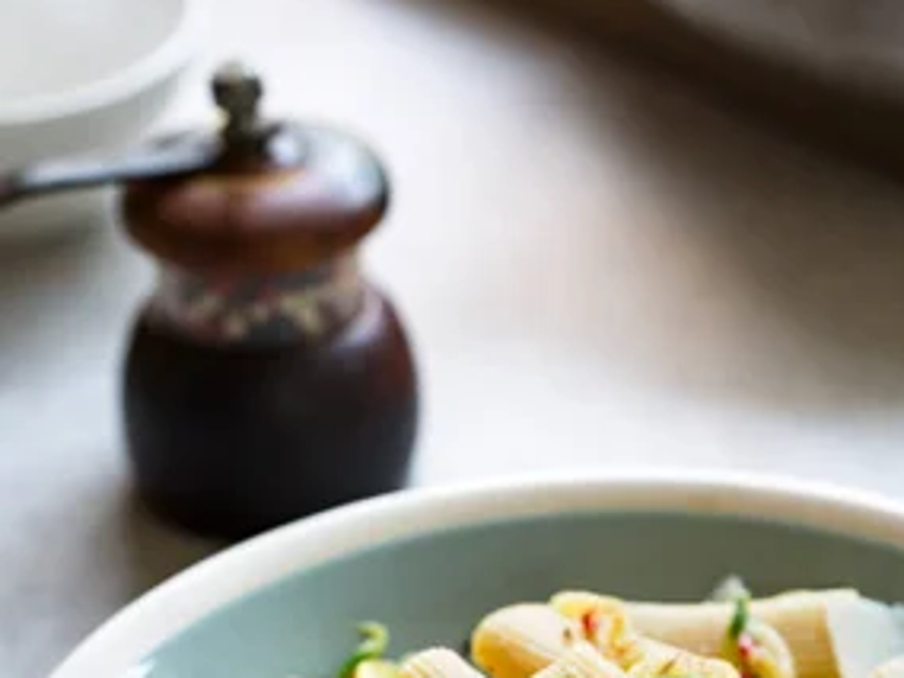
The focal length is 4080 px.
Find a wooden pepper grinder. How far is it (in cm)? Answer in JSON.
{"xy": [265, 329], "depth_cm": 89.8}
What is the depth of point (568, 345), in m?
1.026
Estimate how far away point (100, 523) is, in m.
0.943
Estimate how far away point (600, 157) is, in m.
1.121
